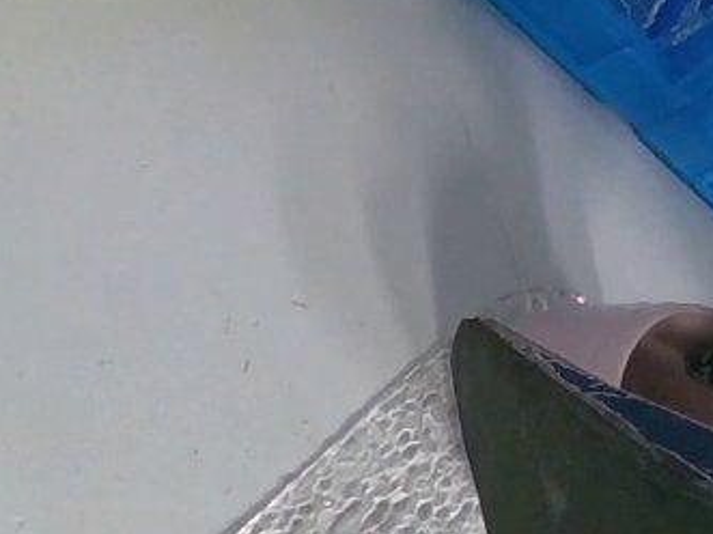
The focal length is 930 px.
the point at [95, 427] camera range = 35 cm
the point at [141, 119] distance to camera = 39 cm
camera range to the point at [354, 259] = 43 cm
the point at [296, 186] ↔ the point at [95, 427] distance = 14 cm
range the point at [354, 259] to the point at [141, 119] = 11 cm
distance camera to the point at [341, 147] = 44 cm
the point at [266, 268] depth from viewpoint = 40 cm
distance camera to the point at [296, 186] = 42 cm
